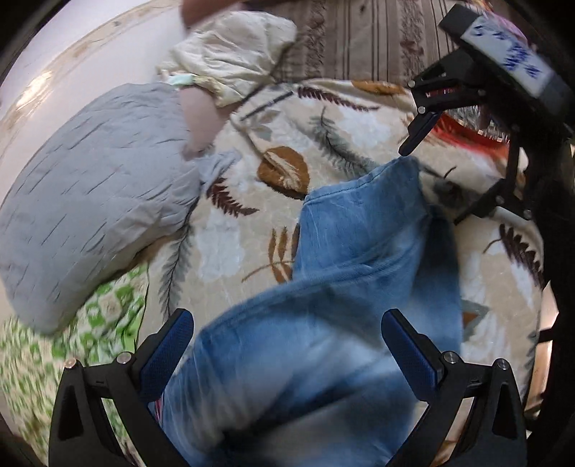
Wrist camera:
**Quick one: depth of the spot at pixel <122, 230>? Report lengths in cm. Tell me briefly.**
The depth of the spot at pixel <122, 230> is 27 centimetres.

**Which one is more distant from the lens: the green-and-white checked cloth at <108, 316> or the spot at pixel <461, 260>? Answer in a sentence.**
Of the green-and-white checked cloth at <108, 316> and the spot at pixel <461, 260>, the one farther from the camera is the green-and-white checked cloth at <108, 316>.

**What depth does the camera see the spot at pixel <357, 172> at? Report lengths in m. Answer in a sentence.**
Along the camera's viewing axis, the spot at pixel <357, 172> is 0.26 metres out.

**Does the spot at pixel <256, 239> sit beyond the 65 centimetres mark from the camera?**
No.

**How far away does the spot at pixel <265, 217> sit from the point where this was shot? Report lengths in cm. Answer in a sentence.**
In this image, the depth of the spot at pixel <265, 217> is roughly 32 centimetres.

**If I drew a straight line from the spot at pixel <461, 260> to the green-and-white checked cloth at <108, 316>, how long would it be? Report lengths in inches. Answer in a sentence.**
The distance separating the spot at pixel <461, 260> and the green-and-white checked cloth at <108, 316> is roughly 21 inches.

